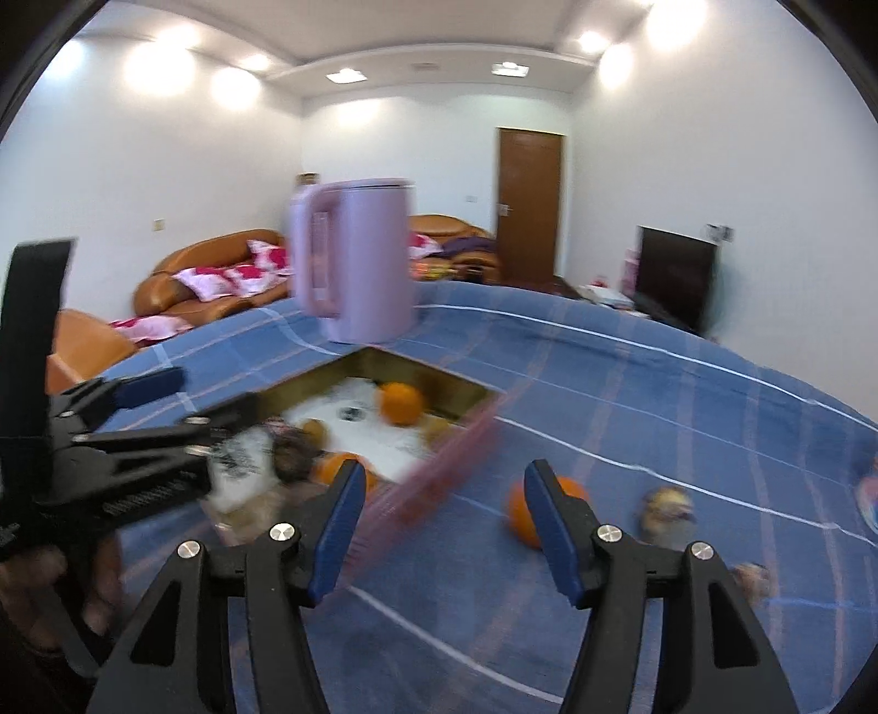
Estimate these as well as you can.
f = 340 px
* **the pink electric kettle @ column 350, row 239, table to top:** 0.190 meters.
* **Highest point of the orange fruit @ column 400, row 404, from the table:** 0.029 meters.
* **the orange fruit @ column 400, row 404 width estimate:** 0.037 meters.
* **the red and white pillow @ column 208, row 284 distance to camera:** 1.778 meters.
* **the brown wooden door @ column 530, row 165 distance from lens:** 3.486 meters.
